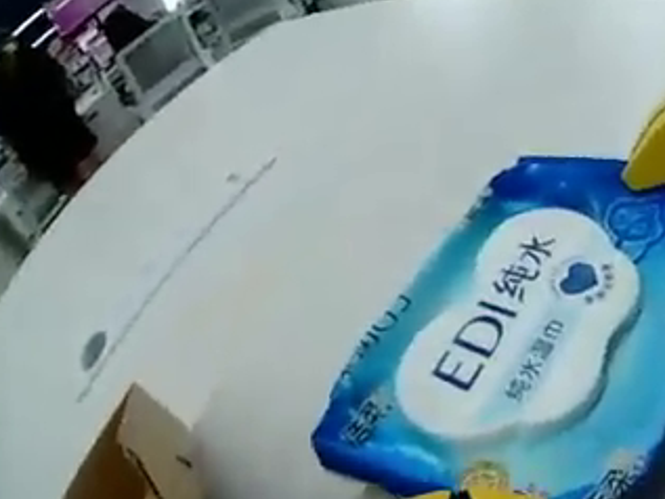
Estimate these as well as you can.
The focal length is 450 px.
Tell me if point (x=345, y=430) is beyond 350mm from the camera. No.
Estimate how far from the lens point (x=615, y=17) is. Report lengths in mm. Its depth is about 363mm.
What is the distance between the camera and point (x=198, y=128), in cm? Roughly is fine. Approximately 63cm.
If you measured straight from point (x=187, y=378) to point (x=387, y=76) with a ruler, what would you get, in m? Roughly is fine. I get 0.35m.
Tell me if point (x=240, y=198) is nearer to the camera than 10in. No.
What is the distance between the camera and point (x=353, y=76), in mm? Point (x=353, y=76) sits about 485mm away.
